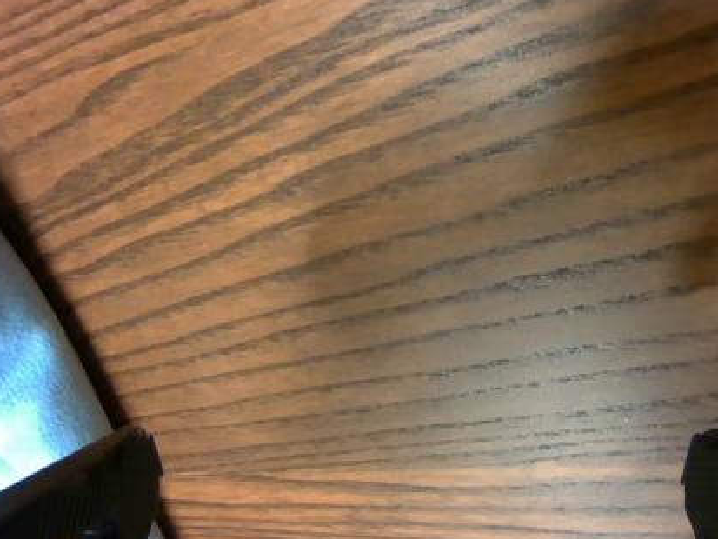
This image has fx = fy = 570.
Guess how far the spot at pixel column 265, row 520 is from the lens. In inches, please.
Its depth is about 7.4 inches.
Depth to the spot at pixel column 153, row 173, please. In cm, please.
Around 14.7 centimeters.
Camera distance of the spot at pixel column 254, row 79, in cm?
About 12.6 centimeters.
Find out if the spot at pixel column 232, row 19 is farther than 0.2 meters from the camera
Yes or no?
No.
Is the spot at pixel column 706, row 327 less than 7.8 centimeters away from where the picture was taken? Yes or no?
No.
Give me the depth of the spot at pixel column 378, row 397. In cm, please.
About 15.1 centimeters from the camera.
